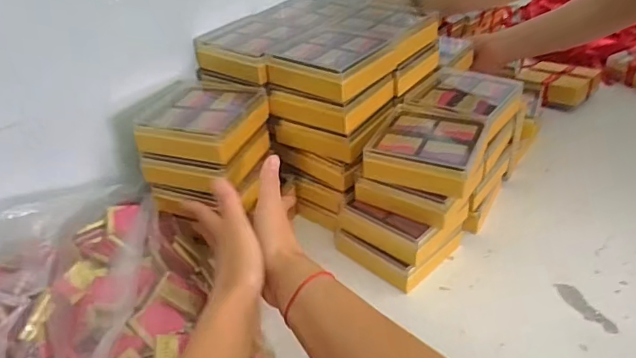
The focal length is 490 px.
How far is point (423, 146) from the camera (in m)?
0.48
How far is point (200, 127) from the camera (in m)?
0.49
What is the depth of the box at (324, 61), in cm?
51.7
